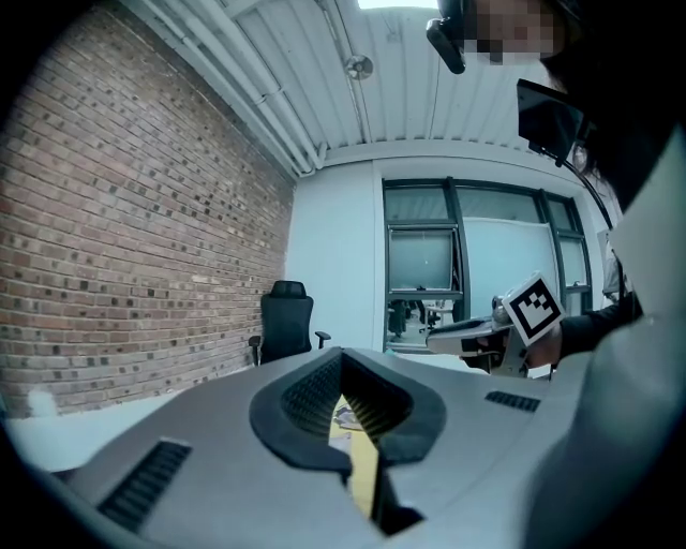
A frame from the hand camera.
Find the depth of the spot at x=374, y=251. 164 cm.
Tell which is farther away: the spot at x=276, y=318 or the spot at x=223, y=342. The spot at x=276, y=318.
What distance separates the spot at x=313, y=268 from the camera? 178 cm.
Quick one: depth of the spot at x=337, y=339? 158 cm.
